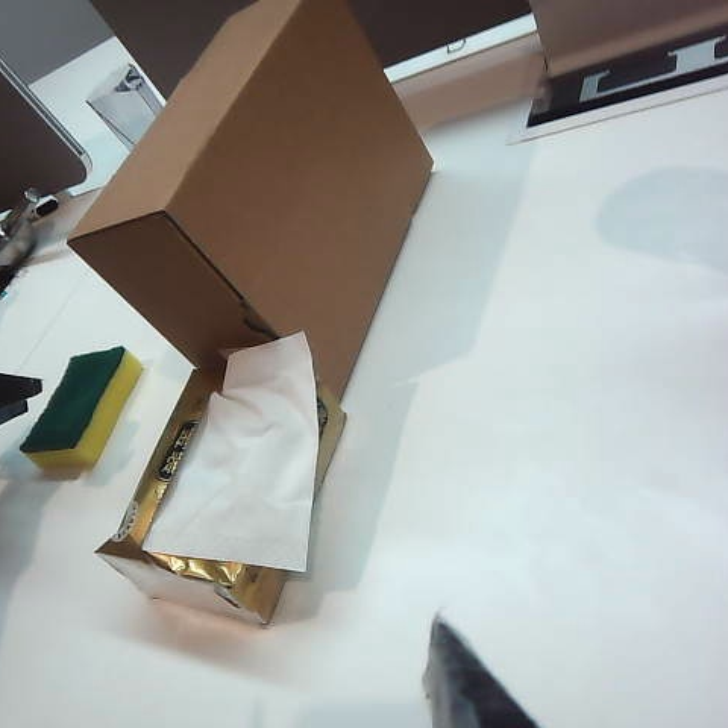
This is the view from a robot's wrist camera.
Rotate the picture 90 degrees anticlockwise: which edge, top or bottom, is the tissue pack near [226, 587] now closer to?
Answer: bottom
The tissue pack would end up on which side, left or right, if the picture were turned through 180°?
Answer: right
